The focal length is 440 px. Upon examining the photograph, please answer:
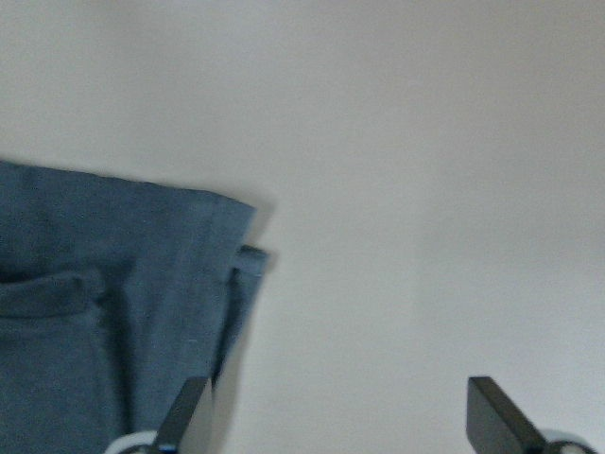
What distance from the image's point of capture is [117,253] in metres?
0.303

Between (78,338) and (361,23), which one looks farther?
(361,23)

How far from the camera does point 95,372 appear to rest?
28.9 cm

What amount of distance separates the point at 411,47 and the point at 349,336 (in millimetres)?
215

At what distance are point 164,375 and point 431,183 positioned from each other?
0.723 ft

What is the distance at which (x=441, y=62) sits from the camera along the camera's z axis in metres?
0.323

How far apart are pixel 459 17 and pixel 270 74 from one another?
0.148 meters

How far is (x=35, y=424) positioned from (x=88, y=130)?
20.4 cm

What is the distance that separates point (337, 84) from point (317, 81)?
16 millimetres

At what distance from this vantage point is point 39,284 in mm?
290

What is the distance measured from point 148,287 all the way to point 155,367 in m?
0.053

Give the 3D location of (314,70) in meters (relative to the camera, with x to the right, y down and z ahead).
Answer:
(0.008, -0.116, 0.326)

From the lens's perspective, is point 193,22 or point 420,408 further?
point 193,22

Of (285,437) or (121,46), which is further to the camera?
(121,46)

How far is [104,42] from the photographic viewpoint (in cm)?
33.3

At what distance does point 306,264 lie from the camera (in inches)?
11.73

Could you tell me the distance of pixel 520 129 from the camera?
30.5 cm

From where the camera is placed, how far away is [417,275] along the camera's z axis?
0.959 feet

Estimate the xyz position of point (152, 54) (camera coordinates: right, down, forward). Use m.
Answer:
(-0.114, -0.129, 0.330)

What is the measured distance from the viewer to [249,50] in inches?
12.95

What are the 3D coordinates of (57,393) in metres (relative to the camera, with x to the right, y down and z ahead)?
(-0.164, 0.112, 0.289)
